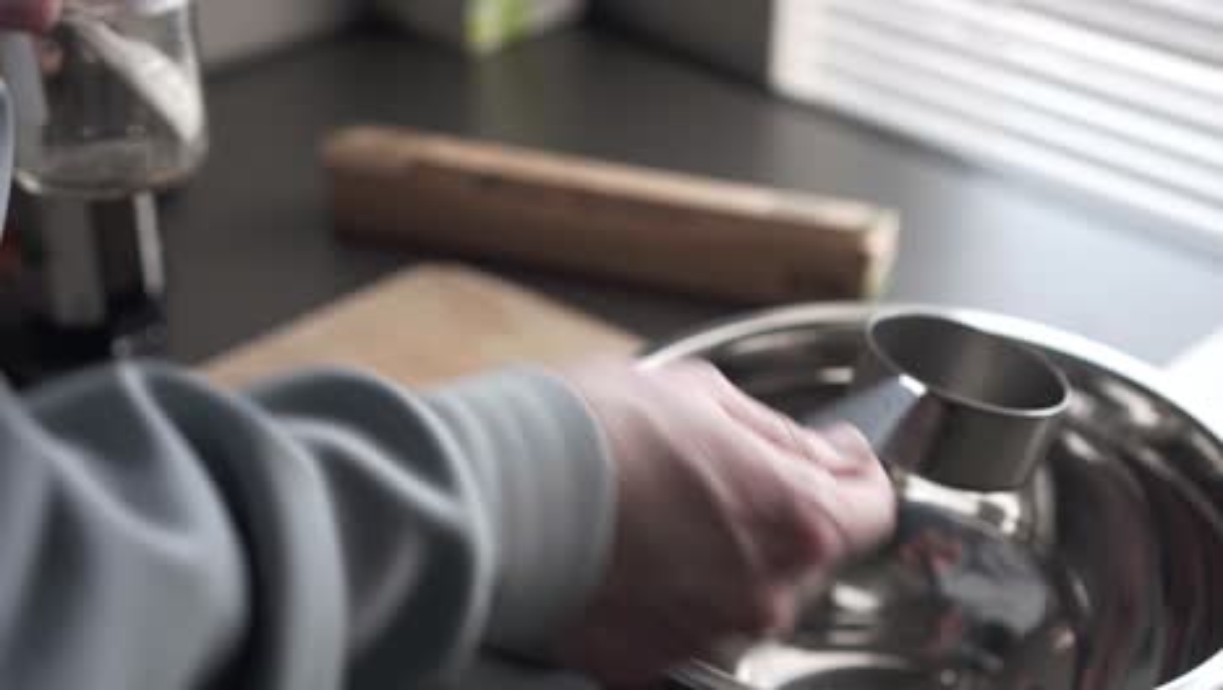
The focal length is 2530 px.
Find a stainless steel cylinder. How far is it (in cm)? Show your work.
Position in the image: (957, 401)
Edge pixels: (861, 359), (1049, 440)
Size in the image = sqrt((1049 - 861)**2 + (440 - 359)**2) = 205 px
True size ~ 7.7 cm
Distance from the camera = focal length * true size / size in the image = 2530 * 7.7 / 205 = 95.0 cm
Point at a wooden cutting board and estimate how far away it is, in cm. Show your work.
Position in the image: (429, 333)
Edge pixels: (205, 369), (633, 338)
Size in the image = sqrt((633 - 205)**2 + (369 - 338)**2) = 429 px
True size ~ 18.9 cm
Distance from the camera = focal length * true size / size in the image = 2530 * 18.9 / 429 = 111.5 cm
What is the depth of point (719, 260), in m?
1.124
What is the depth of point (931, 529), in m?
0.992
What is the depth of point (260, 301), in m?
1.135
